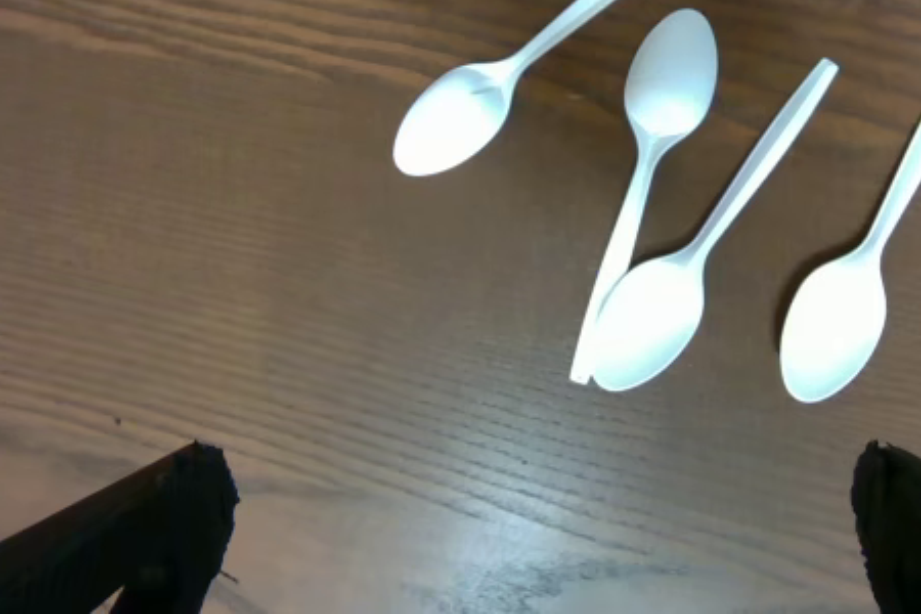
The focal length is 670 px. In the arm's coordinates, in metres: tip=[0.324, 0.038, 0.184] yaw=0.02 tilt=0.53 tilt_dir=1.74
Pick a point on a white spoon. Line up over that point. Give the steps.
White spoon: at (649, 316)
Going straight down, the gripper lands at: (569, 354)
Error right in the picture ≈ 0.034 m
Error up in the picture ≈ 0.017 m
Picture right, in the arm's axes = (cos(yaw), sin(yaw)) = (cos(0.02), sin(0.02)) = (1.000, 0.020)
Picture up, in the arm's axes = (-sin(yaw), cos(yaw)) = (-0.020, 1.000)
Move = error right · picture right + error up · picture up = 0.034 · (1.000, 0.020) + 0.017 · (-0.020, 1.000) = (0.034, 0.018) m
New position = tip + move = (0.324, 0.038) + (0.034, 0.018) = (0.358, 0.056) m
Length of the move = √(0.034² + 0.018²) = 0.038 m
Lined up before the move (within 0.02 m)? 0.038 ≥ 0.02, so no
